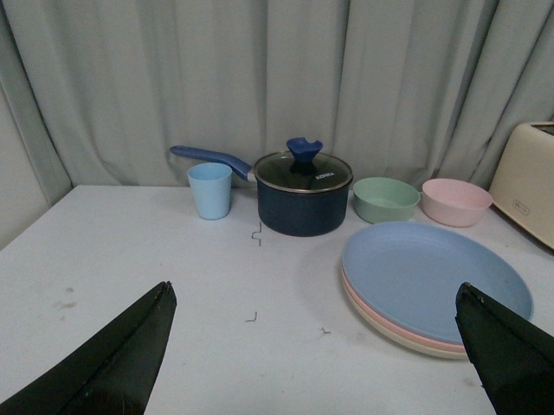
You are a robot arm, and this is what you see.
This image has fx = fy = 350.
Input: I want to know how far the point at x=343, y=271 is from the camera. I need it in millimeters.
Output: Close to 438mm.
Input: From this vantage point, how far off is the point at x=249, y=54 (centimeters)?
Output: The camera is 56.1cm from the point at x=249, y=54.
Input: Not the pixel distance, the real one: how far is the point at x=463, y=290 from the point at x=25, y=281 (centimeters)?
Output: About 55.9cm, straight-line.
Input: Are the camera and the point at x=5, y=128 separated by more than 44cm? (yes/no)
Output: yes
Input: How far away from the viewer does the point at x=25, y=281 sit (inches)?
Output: Close to 18.8in.
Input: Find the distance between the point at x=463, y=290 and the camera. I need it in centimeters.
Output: Around 9.7cm.
